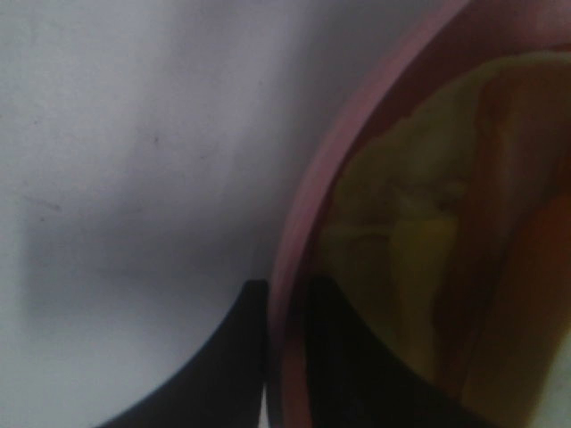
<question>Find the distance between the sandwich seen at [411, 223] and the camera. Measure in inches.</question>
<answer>About 4.6 inches.</answer>
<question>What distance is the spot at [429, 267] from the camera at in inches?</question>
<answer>That's 4.6 inches.</answer>
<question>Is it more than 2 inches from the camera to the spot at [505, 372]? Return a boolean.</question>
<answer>True</answer>
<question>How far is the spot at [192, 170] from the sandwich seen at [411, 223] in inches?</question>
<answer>~2.3 inches</answer>
